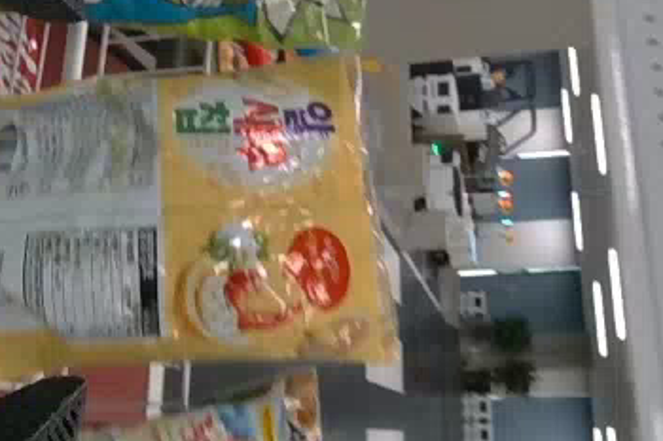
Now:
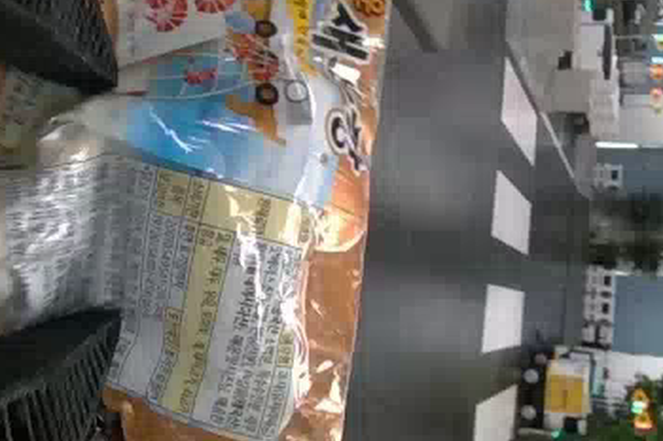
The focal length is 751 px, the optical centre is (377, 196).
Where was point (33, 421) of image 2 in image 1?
on the gripper
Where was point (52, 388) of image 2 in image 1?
on the gripper
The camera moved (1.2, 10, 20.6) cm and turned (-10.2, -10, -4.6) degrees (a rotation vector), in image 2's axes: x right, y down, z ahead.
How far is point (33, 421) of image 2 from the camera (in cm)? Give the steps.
Match in image 1: it moves with the camera, so can't triangulate
Depth ≈ 13.0 cm
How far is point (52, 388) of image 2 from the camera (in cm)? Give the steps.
Match in image 1: it moves with the camera, so can't triangulate
Depth ≈ 13.4 cm
